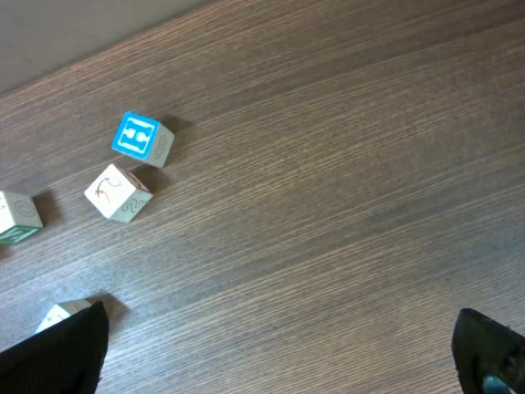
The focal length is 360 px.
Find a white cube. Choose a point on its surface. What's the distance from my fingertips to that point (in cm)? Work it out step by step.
Where the fingertips would meet: at (279, 325), depth ≈ 9.5 cm
White cube: at (118, 194), depth ≈ 25.9 cm
Ahead = object depth − fingertip depth = 25.9 − 9.5 = 16.4 cm
Right of the fingertips ≈ -11.7 cm
Down from the fingertips ≈ -3.5 cm
Straight-line distance = √(ahead² + right² + down²) = √(16.4² + (-11.7)² + (-3.5)²) = 20.4 cm
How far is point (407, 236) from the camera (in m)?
0.264
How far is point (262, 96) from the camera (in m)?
0.294
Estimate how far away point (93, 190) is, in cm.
26.2
